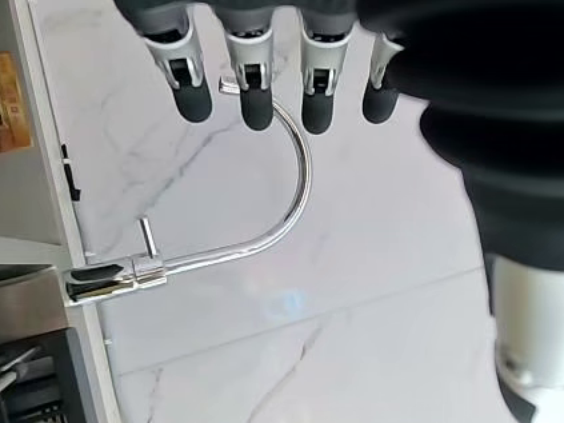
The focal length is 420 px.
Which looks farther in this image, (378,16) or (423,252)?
(423,252)

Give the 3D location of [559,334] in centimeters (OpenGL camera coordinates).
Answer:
(5.3, -2.3, -7.5)

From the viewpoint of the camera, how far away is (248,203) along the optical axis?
657 mm

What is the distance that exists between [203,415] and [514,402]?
592mm

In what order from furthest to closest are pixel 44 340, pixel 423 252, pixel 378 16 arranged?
pixel 423 252 → pixel 44 340 → pixel 378 16

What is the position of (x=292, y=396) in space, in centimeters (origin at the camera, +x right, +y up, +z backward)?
(1.6, -28.4, -63.3)

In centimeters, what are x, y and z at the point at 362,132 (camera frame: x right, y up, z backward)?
(13.8, 13.6, -71.2)

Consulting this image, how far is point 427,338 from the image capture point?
689 millimetres

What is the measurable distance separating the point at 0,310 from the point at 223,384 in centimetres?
30.9

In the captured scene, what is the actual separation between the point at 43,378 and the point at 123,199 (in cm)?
26.6

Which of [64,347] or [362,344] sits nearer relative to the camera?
[64,347]

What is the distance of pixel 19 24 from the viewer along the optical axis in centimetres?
52.0

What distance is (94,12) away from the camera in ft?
2.119

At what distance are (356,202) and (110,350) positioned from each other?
42.5 cm

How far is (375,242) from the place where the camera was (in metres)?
0.691

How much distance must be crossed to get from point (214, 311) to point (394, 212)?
337mm

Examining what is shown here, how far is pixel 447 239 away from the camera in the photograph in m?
0.720

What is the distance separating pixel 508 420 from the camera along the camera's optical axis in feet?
2.296

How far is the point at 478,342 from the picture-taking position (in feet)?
2.320

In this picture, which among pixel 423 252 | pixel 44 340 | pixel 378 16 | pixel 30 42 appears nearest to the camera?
pixel 378 16

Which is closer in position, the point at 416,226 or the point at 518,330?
the point at 518,330

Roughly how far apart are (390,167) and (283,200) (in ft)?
0.659

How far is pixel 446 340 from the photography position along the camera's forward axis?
0.695 m
